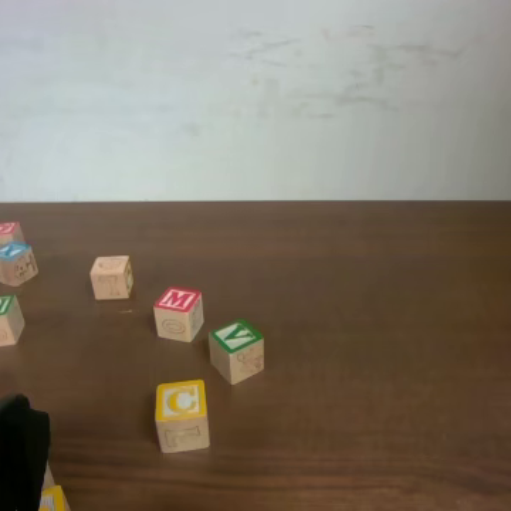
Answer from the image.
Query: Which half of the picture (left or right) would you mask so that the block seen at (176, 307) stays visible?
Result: Right
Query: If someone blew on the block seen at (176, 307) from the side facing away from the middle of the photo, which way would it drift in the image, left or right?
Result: Right
